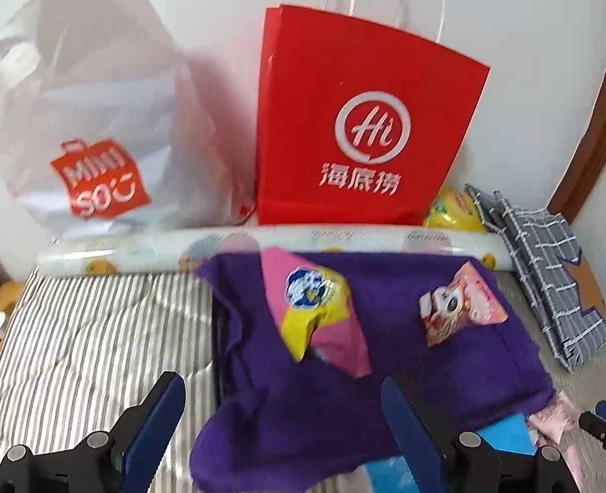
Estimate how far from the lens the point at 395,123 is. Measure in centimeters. Roughly 30.9 cm.
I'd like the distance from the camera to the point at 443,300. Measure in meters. The point at 443,300 sits about 0.297 m away.
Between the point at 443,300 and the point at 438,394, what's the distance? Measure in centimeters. Around 9.7 cm.
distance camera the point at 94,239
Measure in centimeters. Roughly 27.5 cm from the viewpoint.
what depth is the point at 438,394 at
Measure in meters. The camera is 0.245 m from the point at 438,394.
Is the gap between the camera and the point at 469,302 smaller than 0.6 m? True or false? true
